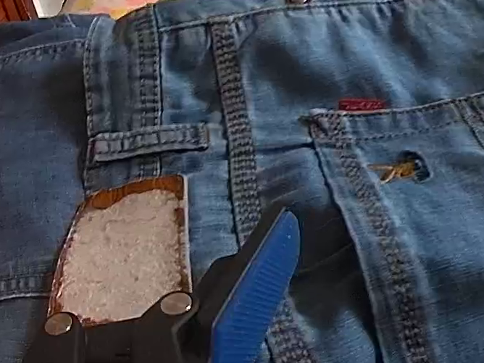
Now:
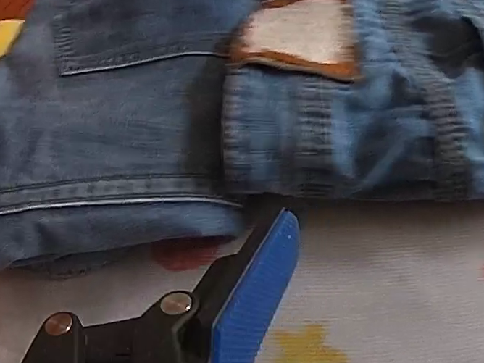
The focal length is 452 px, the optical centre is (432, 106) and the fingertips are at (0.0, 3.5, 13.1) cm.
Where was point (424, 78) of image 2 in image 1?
[282, 341]
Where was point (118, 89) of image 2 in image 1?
out of view
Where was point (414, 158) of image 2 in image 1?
out of view
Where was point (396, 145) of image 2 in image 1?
out of view
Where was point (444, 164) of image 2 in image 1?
out of view
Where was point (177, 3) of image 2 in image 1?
out of view
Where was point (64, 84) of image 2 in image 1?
out of view
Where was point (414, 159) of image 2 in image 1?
out of view
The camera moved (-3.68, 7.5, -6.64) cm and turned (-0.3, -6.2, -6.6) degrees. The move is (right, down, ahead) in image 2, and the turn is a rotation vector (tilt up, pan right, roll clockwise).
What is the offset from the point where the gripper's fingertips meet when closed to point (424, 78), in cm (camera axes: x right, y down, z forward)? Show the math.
In image 1: (282, 341)
Lens distortion: noticeable, but triangulation still works here
Without the rotation = (282, 341) rotated by (0.3, 6.2, 6.6) degrees = (310, 315)
Disparity in y = 315 - 78 = 237 px
Pixels from centre = 315 - 106 = 209 px
Depth = (focal length × move down - pixels from centre × move ahead) / disparity = (452 × 7.5 - 209 × (-6.64)) / 237 = (3390 - (-1387.76)) / 237 = 4777.76 / 237 = 20.2 cm
Right of the camera = (x - centre x) × depth / focal length = (424 - 432) × 20.2 / 452 = -0.4 cm
Down from the camera = (y - centre y) × depth / focal length = (78 - 106) × 20.2 / 452 = -1.3 cm
From the fingertips = (right, down, depth) - fingertips = (-0.4, -1.3, 20.2) - (0.0, 3.5, 13.1) = (-0.4, -4.8, 7.1) cm
Would the fingertips close on that exact spot? no
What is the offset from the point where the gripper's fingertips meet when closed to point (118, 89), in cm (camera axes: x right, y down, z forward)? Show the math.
In image 1: out of view, so can't triangulate
Depth ≈ 16.0 cm
Right of the camera ≈ -13.5 cm
Down from the camera ≈ -0.8 cm
From the fingertips = (right, down, depth) - fingertips = (-13.5, -0.8, 16.0) - (0.0, 3.5, 13.1) = (-13.5, -4.3, 2.9) cm
Would the fingertips close on that exact spot? no
